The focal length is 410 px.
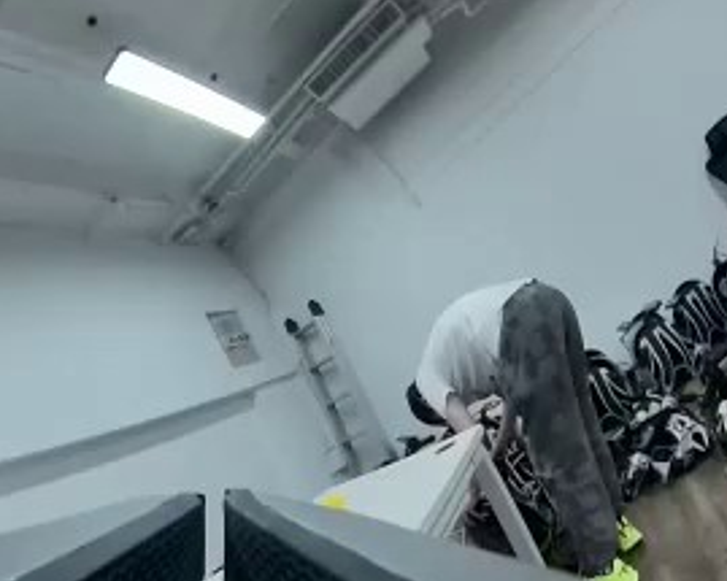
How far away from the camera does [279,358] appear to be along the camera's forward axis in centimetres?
398.5

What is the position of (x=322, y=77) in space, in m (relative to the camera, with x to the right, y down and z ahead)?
(-0.237, -1.691, 3.087)

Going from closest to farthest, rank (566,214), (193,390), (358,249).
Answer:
1. (193,390)
2. (566,214)
3. (358,249)

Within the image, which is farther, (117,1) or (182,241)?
(182,241)

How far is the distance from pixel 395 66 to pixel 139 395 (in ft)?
10.61

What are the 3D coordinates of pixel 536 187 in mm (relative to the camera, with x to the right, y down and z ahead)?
(1421, -804, 3407)

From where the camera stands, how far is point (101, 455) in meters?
1.99

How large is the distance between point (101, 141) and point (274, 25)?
1.64 meters

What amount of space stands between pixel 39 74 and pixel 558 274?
3.93 metres

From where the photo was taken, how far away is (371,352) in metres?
3.93

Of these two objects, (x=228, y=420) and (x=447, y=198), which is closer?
(x=228, y=420)

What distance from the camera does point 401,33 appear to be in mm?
3005

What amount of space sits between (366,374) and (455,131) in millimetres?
2315

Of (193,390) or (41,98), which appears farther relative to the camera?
(193,390)

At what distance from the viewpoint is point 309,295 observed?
414.8cm

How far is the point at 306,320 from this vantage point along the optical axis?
4161 mm

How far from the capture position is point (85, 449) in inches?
75.36

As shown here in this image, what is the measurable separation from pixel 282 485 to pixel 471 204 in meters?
2.79

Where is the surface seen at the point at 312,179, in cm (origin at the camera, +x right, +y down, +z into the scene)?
(-47.8, -111.7, 408.2)

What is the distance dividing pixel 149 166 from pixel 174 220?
0.61m

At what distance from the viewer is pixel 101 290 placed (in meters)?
2.55

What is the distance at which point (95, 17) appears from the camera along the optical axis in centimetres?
182.0

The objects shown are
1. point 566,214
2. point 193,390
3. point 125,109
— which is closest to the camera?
point 125,109
